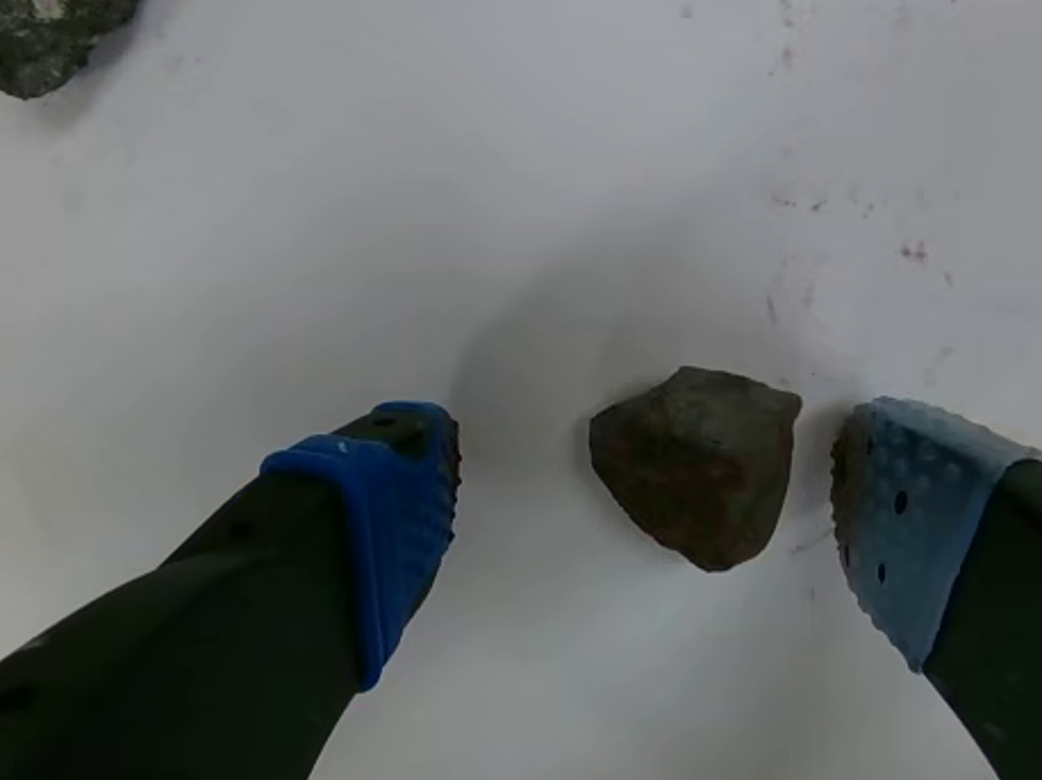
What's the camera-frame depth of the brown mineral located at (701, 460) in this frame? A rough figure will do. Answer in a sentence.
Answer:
The brown mineral located at (701, 460) sits about 0.10m away.
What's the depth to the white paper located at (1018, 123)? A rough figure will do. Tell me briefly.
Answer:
0.10m from the camera.
